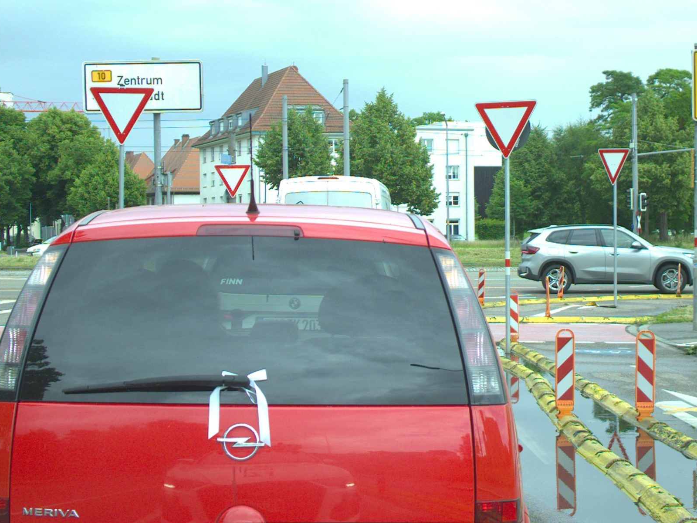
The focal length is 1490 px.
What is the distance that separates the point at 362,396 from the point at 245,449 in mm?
336

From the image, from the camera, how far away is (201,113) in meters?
23.3

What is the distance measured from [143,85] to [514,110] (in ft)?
21.9

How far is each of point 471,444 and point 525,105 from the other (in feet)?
50.6

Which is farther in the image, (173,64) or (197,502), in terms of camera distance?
(173,64)

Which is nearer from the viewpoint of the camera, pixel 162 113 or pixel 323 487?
pixel 323 487

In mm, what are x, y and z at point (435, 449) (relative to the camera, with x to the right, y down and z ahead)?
(231, 496, 3971)

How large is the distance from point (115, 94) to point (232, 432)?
50.9ft

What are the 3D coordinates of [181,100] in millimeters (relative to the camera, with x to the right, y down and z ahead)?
(-2599, -2477, 23204)

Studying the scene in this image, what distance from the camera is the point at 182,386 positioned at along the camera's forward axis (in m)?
4.02

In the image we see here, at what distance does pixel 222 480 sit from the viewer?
389 cm

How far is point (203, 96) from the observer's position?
23.3m

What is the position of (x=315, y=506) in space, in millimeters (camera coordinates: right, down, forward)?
(-86, 640, 3927)

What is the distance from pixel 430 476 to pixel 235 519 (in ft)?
1.73

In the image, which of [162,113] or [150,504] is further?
[162,113]

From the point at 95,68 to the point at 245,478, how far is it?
19.4 m

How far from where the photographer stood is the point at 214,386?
396 centimetres

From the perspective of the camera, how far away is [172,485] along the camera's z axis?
3.90 meters

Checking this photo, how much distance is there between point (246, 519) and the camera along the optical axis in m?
3.90

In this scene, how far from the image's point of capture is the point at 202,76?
23.2m

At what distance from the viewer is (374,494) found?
394cm
